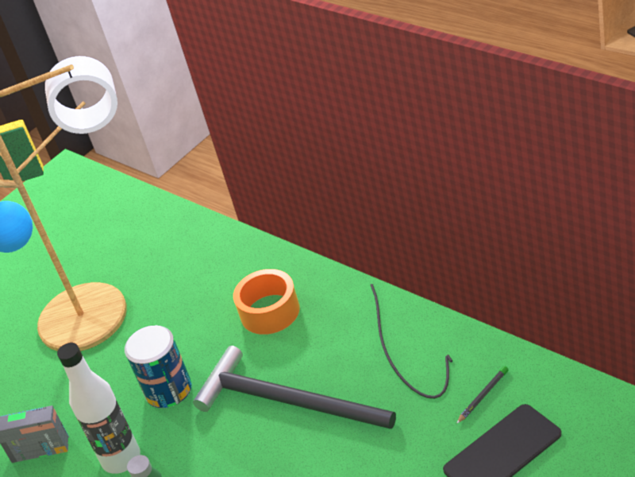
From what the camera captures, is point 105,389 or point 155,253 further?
point 155,253

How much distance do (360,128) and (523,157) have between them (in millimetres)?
375

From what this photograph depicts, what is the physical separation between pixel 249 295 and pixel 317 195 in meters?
0.677

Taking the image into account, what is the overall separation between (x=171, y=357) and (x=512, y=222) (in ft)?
2.448

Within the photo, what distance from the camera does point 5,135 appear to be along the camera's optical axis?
6.120 feet

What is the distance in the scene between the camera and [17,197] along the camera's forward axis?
91.74 inches

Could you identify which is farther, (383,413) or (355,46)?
(355,46)

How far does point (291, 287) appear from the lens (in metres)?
1.925

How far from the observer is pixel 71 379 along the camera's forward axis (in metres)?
1.672

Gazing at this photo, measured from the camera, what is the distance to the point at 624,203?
6.634ft

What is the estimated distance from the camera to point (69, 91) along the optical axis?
356.2 cm

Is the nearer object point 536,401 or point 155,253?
point 536,401

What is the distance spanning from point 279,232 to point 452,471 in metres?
1.242

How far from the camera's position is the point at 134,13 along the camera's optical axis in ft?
10.705

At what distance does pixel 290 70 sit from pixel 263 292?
578mm

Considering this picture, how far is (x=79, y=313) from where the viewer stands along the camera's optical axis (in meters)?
2.024

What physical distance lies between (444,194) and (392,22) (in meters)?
0.366

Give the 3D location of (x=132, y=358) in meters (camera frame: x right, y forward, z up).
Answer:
(-0.269, 1.794, -0.175)

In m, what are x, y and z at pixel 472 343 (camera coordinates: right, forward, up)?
(0.229, 1.827, -0.156)

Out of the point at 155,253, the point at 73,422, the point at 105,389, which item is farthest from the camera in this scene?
the point at 155,253

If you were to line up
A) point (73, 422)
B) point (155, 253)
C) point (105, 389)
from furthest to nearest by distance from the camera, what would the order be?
1. point (155, 253)
2. point (73, 422)
3. point (105, 389)

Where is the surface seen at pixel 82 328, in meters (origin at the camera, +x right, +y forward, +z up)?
(-0.380, 2.003, -0.146)

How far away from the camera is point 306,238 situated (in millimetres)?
2758
